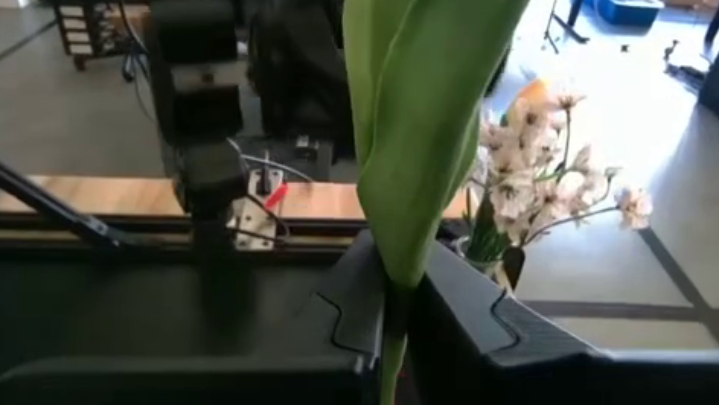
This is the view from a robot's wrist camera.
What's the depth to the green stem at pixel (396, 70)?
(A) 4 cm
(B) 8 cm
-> B
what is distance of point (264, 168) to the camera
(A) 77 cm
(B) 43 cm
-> A
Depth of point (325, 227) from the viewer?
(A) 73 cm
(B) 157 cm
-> A
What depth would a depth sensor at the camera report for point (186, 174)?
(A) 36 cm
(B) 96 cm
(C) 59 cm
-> C
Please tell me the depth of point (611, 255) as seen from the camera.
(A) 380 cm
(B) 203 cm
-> B
